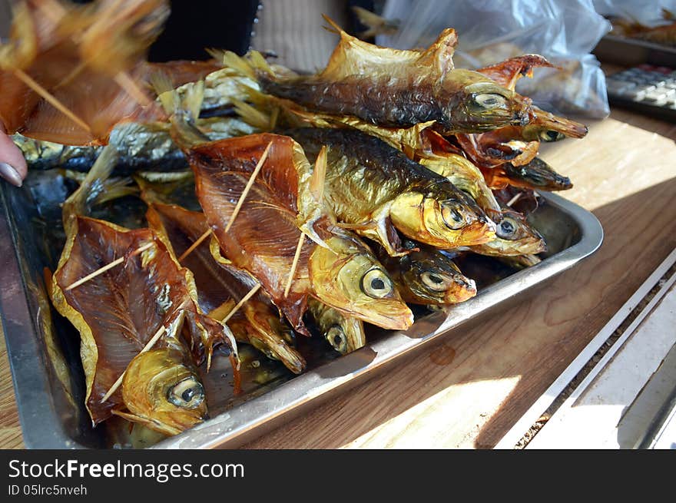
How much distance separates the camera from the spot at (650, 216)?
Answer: About 29.3 inches.
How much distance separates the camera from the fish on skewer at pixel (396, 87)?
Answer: About 22.4 inches.
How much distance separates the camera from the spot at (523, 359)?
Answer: About 22.7 inches.
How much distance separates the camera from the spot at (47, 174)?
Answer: About 26.2 inches.
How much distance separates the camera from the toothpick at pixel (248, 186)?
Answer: About 22.3 inches.
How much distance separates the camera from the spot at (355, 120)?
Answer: About 23.4 inches.
